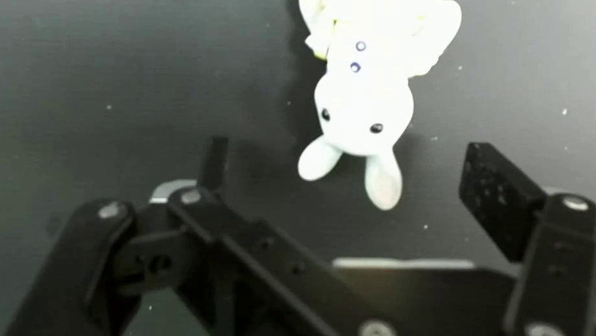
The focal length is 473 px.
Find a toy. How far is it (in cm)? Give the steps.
Location: (376, 0)
Edges: (304, 21), (432, 66)
Span in pixels = √((432 - 304)² + (66 - 21)²) = 136 px
True span ≈ 4.4 cm
Depth = focal length · true span / span in pixels = 473 · 4.4 / 136 = 15.3 cm
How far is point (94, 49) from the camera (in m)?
0.165
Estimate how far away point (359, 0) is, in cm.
14.8
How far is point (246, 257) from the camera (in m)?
0.089
